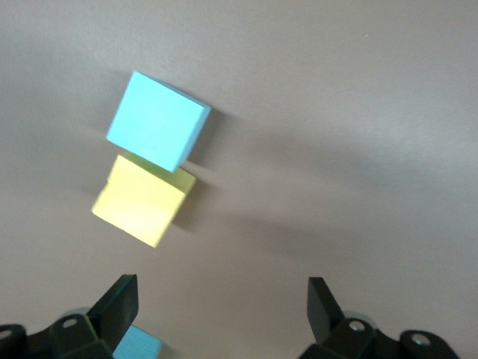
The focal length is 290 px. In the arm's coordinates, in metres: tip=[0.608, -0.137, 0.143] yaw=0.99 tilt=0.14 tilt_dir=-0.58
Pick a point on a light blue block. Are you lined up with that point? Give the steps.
Light blue block: at (158, 121)
Going straight down, the gripper lands at: (231, 209)
Error right in the image ≈ -0.053 m
Error up in the image ≈ 0.094 m
Image right, in the arm's axes = (cos(yaw), sin(yaw)) = (cos(0.99), sin(0.99)) = (0.549, 0.836)
Image up, in the arm's axes = (-sin(yaw), cos(yaw)) = (-0.836, 0.549)
Move = error right · image right + error up · image up = -0.053 · (0.549, 0.836) + 0.094 · (-0.836, 0.549) = (-0.108, 0.007) m
New position = tip + move = (0.608, -0.137) + (-0.108, 0.007) = (0.500, -0.130) m
Distance to move = √((-0.108)² + 0.007²) = 0.108 m
Lined up (within 0.02 m)? 0.108 ≥ 0.02, so no
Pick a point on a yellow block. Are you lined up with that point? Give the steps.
Yellow block: at (142, 197)
Going straight down, the gripper lands at: (231, 209)
Error right in the image ≈ -0.073 m
Error up in the image ≈ 0.031 m
Image right, in the arm's axes = (cos(yaw), sin(yaw)) = (cos(0.99), sin(0.99)) = (0.549, 0.836)
Image up, in the arm's axes = (-sin(yaw), cos(yaw)) = (-0.836, 0.549)
Move = error right · image right + error up · image up = -0.073 · (0.549, 0.836) + 0.031 · (-0.836, 0.549) = (-0.066, -0.044) m
New position = tip + move = (0.608, -0.137) + (-0.066, -0.044) = (0.542, -0.181) m
Distance to move = √((-0.066)² + (-0.044)²) = 0.079 m
Lined up (within 0.02 m)? 0.079 ≥ 0.02, so no
